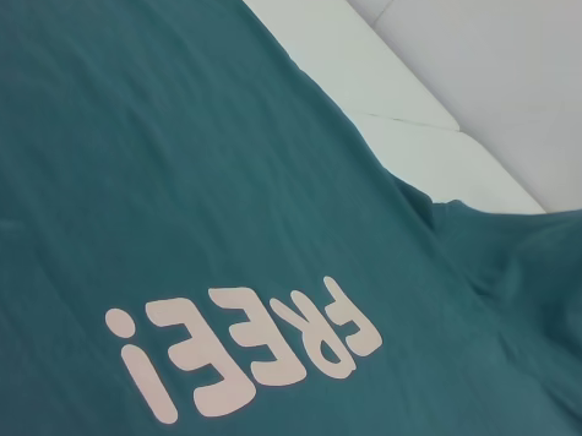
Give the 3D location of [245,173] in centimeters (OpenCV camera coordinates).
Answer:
(-2.7, -2.7, 44.9)

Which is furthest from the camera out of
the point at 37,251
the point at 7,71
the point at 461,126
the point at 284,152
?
the point at 461,126

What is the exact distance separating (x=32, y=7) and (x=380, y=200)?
270mm

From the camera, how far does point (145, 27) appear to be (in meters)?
0.510

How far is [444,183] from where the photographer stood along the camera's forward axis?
69.1cm

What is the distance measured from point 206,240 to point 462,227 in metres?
0.283

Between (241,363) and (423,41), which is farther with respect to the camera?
(423,41)

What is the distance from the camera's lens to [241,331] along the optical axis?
13.21 inches

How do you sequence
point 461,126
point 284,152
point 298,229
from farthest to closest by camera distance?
point 461,126, point 284,152, point 298,229

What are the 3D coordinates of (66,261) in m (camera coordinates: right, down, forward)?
(-0.089, 0.017, 0.295)

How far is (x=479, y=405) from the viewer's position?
42.4 centimetres

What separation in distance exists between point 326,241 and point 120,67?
0.162 metres

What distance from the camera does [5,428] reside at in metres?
0.227

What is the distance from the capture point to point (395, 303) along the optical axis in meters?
0.451

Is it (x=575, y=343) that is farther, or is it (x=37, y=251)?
(x=575, y=343)

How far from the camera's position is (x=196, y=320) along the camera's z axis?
0.321m

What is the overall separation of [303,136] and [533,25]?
0.437 m

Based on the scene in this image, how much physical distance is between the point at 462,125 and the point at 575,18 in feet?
0.547

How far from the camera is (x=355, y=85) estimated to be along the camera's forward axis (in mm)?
736

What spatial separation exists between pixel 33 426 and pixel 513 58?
30.01 inches

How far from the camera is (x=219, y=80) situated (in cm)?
52.7

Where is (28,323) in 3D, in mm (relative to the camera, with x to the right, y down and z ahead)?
(-92, 37, 260)

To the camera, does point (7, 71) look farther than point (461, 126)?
No
